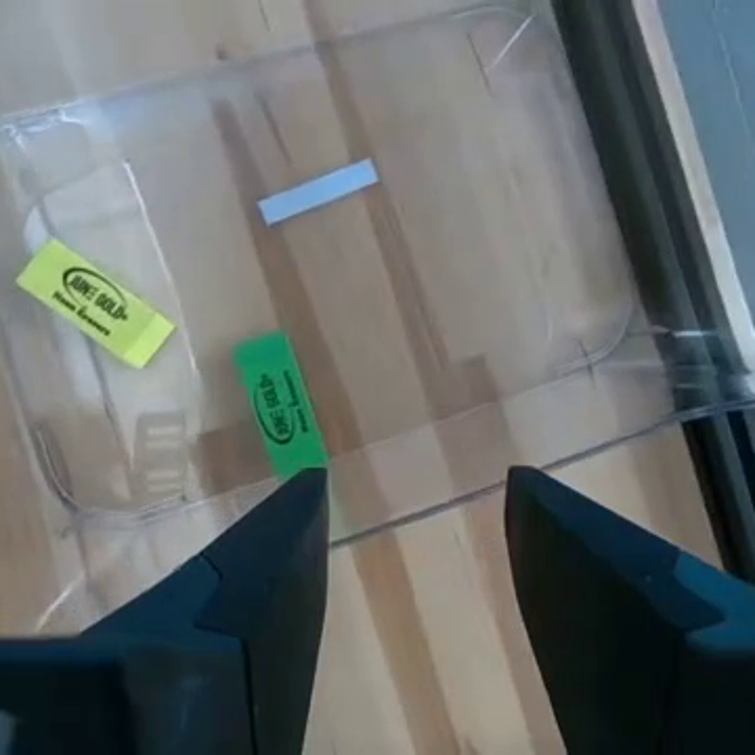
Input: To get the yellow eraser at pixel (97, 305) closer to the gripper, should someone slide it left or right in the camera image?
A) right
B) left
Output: A
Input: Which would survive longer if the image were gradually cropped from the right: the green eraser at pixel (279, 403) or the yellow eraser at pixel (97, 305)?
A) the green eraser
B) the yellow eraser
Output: B
